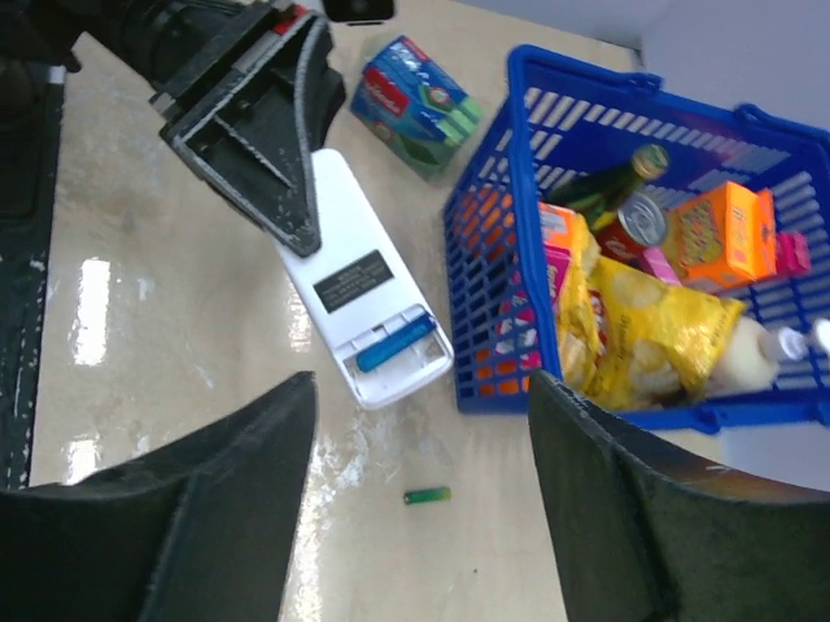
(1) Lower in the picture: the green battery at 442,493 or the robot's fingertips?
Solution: In the picture, the green battery at 442,493 appears lower than the robot's fingertips.
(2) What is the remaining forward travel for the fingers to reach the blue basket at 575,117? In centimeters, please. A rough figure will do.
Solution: Close to 34 centimeters.
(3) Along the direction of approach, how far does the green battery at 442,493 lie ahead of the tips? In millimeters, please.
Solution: That'd be 95 millimeters.
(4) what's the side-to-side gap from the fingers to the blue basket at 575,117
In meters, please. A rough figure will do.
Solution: Just about 0.13 meters right.
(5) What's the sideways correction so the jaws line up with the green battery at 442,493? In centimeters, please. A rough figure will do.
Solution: For the green battery at 442,493: 2 centimeters right.
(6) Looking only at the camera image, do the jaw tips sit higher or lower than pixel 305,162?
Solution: The jaw tips are lower in the camera image.
